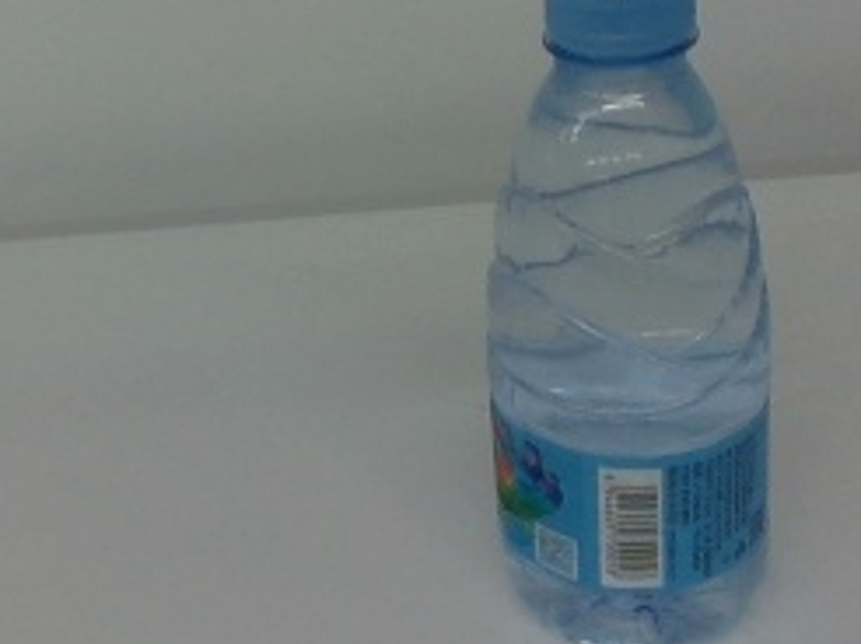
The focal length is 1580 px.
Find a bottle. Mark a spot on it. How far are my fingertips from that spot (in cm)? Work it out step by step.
Where the fingertips would meet: at (426, 564), depth ≈ 11.9 cm
Bottle: at (628, 323), depth ≈ 33.1 cm
Ahead = object depth - fingertip depth = 33.1 - 11.9 = 21.2 cm
Right of the fingertips ≈ 5.5 cm
Down from the fingertips ≈ 0.7 cm
Distance = √(ahead² + right² + down²) = √(21.2² + 5.5² + 0.7²) = 21.9 cm
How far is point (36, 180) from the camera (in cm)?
66.1
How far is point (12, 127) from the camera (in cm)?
65.1
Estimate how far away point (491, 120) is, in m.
0.649
